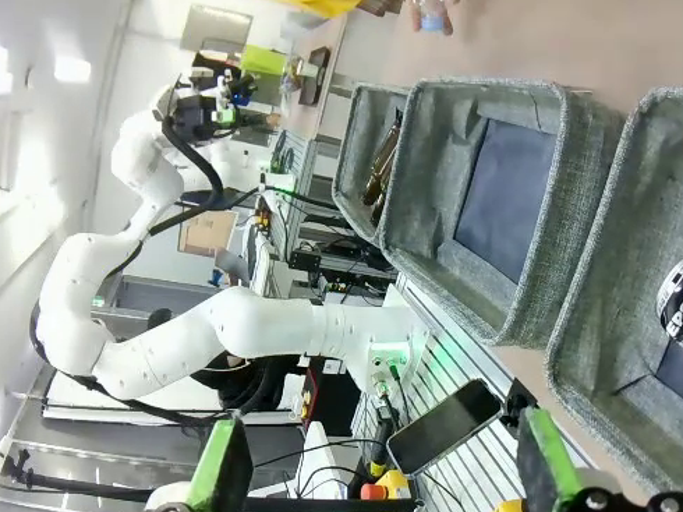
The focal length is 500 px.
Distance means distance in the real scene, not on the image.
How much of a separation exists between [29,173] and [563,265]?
3.830m

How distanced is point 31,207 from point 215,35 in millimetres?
2634

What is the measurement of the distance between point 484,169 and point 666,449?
1.301 ft

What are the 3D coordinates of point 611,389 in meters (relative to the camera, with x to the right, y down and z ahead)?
(0.202, 0.098, 0.333)

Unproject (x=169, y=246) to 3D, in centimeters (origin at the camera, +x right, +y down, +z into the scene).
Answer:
(-175.2, -11.7, 496.7)

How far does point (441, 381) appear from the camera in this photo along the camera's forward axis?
0.880 meters

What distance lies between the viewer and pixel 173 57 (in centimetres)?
480.9

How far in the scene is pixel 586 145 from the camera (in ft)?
1.122

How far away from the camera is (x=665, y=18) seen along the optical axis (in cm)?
34.2

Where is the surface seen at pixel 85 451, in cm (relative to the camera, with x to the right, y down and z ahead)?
(-185.4, 135.3, 312.2)

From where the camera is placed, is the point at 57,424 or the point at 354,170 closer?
the point at 354,170

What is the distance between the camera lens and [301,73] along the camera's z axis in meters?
2.316

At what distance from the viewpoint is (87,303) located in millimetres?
859

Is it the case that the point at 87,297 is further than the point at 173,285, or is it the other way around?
the point at 173,285

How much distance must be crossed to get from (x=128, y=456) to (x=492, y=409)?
334.7 centimetres

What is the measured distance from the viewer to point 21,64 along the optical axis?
8.925 ft

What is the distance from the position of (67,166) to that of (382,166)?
4.029 meters

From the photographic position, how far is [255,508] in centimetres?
61.4

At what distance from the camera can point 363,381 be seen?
99.9 centimetres

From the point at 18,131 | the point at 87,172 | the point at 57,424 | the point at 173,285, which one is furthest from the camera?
the point at 173,285

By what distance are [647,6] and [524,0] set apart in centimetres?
22.2

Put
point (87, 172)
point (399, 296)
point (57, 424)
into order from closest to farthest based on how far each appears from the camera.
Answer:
1. point (399, 296)
2. point (57, 424)
3. point (87, 172)

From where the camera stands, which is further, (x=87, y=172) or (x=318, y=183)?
(x=87, y=172)
